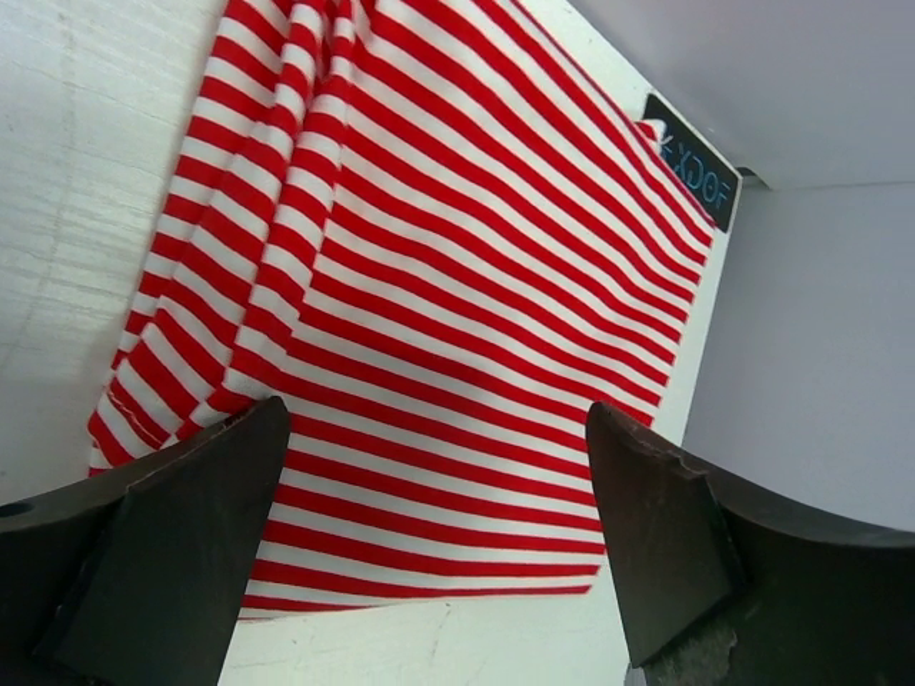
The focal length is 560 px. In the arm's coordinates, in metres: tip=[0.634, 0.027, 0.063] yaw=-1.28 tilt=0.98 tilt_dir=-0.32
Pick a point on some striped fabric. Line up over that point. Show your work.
Striped fabric: pixel (421, 239)
Going straight down, the gripper lands at: (390, 400)
Error right in the image ≈ 0.009 m
Error up in the image ≈ 0.047 m
Image right, in the arm's axes = (cos(yaw), sin(yaw)) = (cos(-1.28), sin(-1.28)) = (0.287, -0.958)
Image up, in the arm's axes = (-sin(yaw), cos(yaw)) = (0.958, 0.287)
Move = error right × image right + error up × image up = 0.009 × (0.287, -0.958) + 0.047 × (0.958, 0.287) = (0.048, 0.005) m
New position = tip + move = (0.634, 0.027) + (0.048, 0.005) = (0.682, 0.032) m
Length of the move = √(0.048² + 0.005²) = 0.048 m
Lined up already (within 0.02 m)? 0.048 ≥ 0.02, so no
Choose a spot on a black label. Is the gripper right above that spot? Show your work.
Black label: pixel (709, 179)
Going straight down, the gripper lands at: (390, 400)
Error right in the image ≈ 0.222 m
Error up in the image ≈ 0.091 m
Image right, in the arm's axes = (cos(yaw), sin(yaw)) = (cos(-1.28), sin(-1.28)) = (0.287, -0.958)
Image up, in the arm's axes = (-sin(yaw), cos(yaw)) = (0.958, 0.287)
Move = error right × image right + error up × image up = 0.222 × (0.287, -0.958) + 0.091 × (0.958, 0.287) = (0.151, -0.187) m
New position = tip + move = (0.634, 0.027) + (0.151, -0.187) = (0.785, -0.160) m
Length of the move = √(0.151² + (-0.187)²) = 0.240 m
Lined up (within 0.02 m)? 0.240 ≥ 0.02, so no
